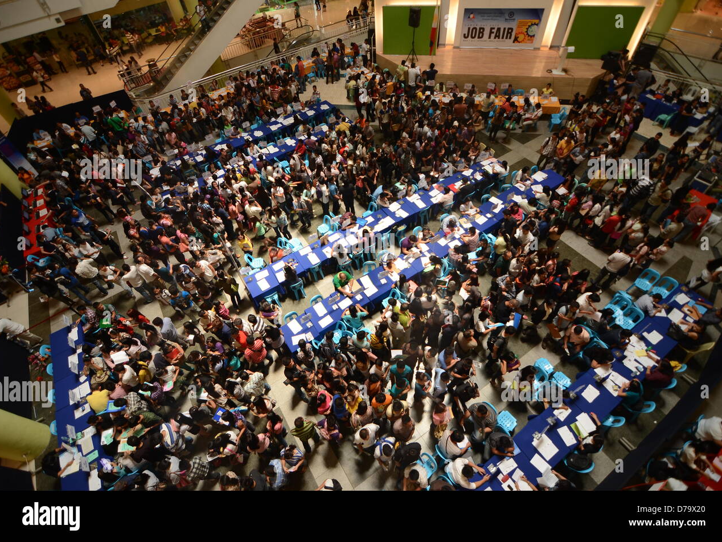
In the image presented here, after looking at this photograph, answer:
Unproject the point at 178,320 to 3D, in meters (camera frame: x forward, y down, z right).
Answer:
(9.99, 1.45, -5.32)

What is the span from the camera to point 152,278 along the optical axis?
9.90 m

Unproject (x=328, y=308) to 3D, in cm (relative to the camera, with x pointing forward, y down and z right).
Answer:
(862, 95, -81)

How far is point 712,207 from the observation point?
9358mm

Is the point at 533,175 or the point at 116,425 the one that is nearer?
the point at 116,425

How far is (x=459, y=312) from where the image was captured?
8252mm

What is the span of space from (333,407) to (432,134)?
34.8 ft

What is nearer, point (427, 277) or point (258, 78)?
point (427, 277)

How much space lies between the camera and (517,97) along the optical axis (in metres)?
15.5

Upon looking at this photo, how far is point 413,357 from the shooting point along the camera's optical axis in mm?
7447

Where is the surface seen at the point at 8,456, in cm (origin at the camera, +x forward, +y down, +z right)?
(724, 390, -741)

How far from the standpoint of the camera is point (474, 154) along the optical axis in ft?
41.6

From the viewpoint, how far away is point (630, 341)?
7.36m

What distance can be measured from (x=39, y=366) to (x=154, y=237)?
14.6ft

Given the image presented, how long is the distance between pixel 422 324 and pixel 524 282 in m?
2.92

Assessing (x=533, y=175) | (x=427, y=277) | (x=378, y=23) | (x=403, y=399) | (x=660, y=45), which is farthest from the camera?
(x=378, y=23)

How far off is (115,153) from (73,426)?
1174cm

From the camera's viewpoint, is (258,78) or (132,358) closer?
(132,358)

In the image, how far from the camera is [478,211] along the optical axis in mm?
10624

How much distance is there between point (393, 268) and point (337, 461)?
4823 millimetres

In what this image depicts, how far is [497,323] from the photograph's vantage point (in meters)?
8.13

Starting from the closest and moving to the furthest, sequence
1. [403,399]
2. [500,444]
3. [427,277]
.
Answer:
[500,444], [403,399], [427,277]

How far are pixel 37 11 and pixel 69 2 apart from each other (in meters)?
1.23
